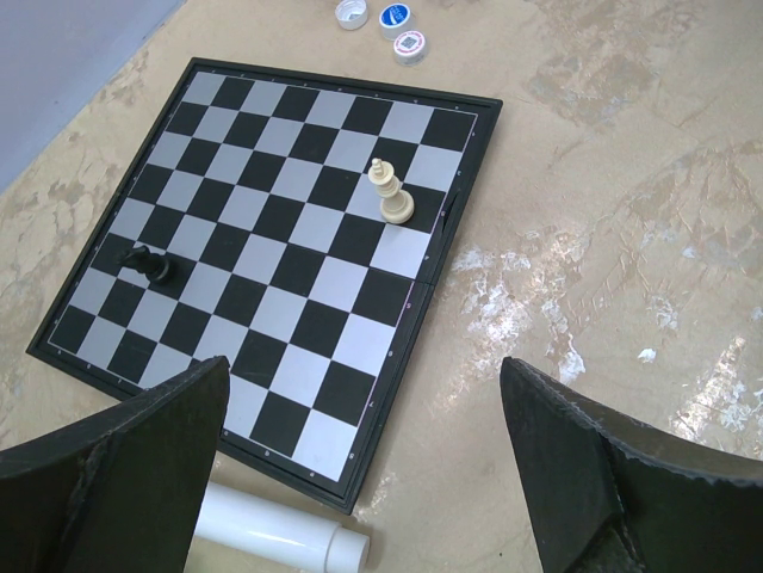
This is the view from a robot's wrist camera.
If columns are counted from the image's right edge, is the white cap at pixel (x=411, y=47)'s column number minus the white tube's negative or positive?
negative
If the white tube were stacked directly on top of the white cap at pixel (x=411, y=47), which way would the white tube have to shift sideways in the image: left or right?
right
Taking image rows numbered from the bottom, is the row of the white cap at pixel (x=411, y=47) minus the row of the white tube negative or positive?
positive
